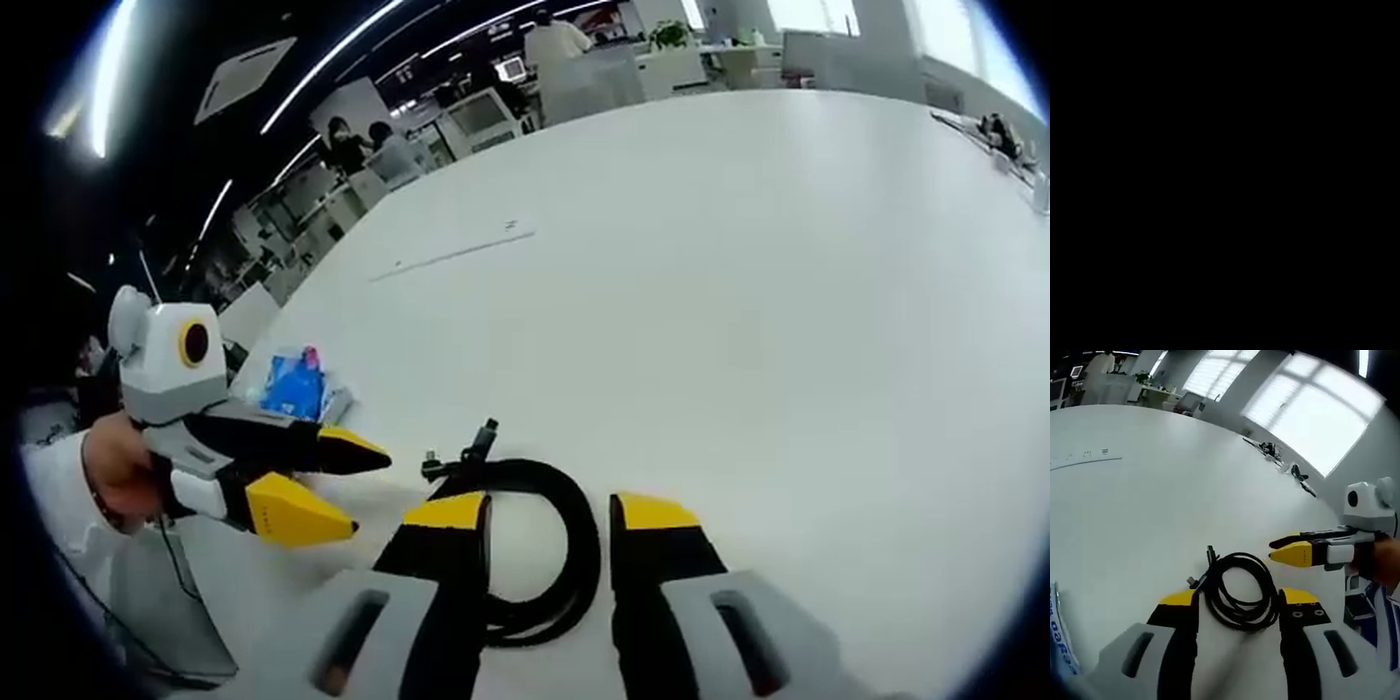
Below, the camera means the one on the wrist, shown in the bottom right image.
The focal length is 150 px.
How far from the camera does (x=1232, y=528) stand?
267 mm

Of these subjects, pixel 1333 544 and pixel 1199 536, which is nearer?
pixel 1333 544

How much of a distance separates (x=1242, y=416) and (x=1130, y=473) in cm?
259.6

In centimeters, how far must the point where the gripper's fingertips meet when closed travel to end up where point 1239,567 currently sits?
9.1

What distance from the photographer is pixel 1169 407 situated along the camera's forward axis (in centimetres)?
200.1

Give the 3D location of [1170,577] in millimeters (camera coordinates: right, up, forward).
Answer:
(-61, -57, 156)

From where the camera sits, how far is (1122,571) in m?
0.129

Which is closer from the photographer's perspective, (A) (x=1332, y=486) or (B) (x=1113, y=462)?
(B) (x=1113, y=462)

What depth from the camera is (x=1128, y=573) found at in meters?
0.132

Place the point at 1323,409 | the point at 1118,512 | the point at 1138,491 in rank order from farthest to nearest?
1. the point at 1323,409
2. the point at 1138,491
3. the point at 1118,512

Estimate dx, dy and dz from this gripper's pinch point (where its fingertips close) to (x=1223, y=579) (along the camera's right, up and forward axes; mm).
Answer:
(-11, -21, 64)

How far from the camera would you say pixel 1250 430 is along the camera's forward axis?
2.108 meters

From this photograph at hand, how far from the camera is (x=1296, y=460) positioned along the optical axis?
1.831 meters

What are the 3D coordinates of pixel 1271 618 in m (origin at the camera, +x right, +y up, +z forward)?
(0.057, -0.122, 0.166)

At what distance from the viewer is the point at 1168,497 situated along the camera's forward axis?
23.8cm

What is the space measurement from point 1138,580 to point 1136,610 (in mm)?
32

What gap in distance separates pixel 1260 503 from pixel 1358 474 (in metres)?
1.925

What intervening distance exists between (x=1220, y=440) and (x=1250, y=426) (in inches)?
74.21

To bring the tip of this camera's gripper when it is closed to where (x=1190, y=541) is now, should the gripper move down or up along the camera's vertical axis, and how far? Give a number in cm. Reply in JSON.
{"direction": "up", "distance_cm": 2.7}

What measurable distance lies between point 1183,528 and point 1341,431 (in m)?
2.275

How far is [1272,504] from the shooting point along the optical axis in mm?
439

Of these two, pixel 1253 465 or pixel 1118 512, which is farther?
pixel 1253 465

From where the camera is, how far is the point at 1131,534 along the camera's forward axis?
162 millimetres

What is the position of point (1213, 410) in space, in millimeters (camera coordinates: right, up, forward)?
(-291, 2225, 2407)

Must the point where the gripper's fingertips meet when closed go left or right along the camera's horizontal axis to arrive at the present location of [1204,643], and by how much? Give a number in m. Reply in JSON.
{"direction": "left", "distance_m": 0.033}

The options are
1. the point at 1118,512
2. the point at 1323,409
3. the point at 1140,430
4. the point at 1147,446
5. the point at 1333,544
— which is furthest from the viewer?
the point at 1323,409

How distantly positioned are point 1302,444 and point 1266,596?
219.6 cm
